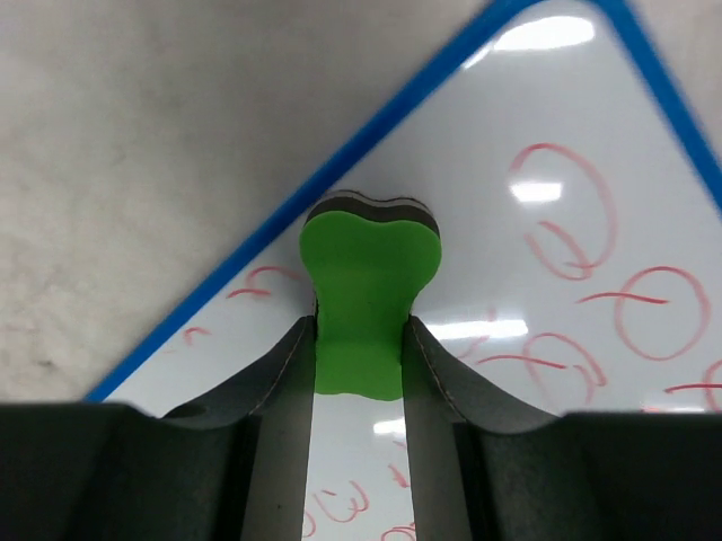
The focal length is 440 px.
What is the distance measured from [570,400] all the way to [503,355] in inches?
1.57

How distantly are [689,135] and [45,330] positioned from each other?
0.238 metres

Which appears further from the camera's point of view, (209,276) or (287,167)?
(209,276)

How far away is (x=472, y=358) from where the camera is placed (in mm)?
173

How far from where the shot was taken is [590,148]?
0.414 ft

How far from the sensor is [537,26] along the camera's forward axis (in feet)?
0.364

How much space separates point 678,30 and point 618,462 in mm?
127

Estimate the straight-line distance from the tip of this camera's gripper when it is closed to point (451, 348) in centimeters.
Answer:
4.6

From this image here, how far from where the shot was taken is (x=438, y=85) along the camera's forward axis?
119 mm

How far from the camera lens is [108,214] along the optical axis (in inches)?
5.73

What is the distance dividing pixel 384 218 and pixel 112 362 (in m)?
0.135

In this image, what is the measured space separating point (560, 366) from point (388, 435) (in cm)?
8.4

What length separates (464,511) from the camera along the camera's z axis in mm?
63

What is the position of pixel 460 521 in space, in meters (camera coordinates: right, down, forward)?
(0.016, 0.038, 0.067)

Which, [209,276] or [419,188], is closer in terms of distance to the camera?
[419,188]

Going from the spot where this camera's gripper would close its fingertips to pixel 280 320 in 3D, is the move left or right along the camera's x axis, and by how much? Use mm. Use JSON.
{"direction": "left", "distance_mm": 28}

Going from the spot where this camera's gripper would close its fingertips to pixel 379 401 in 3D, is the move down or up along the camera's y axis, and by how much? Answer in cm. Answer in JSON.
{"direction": "down", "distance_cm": 3.9}

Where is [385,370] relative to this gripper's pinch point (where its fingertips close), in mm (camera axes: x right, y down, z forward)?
(11, 16, 3)

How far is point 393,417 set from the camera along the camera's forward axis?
0.198m

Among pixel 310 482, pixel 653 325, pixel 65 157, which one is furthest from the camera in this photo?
pixel 310 482

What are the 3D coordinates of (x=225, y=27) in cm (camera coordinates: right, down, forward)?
(-3.4, -6.4, 11.3)

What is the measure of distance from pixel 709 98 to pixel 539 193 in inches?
1.94

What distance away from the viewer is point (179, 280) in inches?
6.28

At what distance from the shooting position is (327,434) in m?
0.207

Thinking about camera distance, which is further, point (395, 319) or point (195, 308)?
point (195, 308)

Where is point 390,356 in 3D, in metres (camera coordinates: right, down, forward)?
(0.011, 0.029, 0.150)

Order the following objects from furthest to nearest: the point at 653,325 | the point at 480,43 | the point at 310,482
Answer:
the point at 310,482 > the point at 653,325 > the point at 480,43
